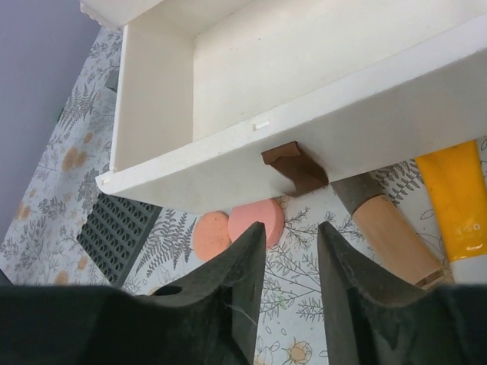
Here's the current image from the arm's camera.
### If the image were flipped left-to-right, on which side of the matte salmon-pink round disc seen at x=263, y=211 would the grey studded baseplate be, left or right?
Right

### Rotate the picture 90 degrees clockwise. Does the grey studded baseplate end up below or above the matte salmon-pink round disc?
Above

